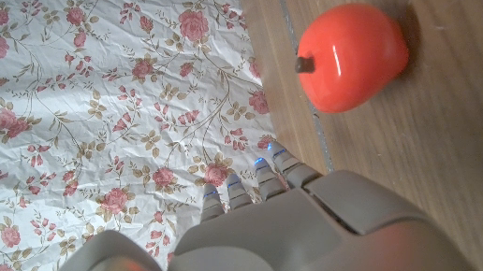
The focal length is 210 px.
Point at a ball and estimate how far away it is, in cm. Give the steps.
Position in the image: (353, 55)
Opposite edges: (321, 14), (375, 94)
Apparent size = √((375 − 321)² + (94 − 14)²) = 97 px
Actual size ≈ 5.0 cm
Distance = focal length × actual size ÷ apparent size = 210 × 5.0 ÷ 97 = 10.8 cm
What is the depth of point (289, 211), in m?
0.066
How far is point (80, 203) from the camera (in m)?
0.485
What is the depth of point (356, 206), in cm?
6.1
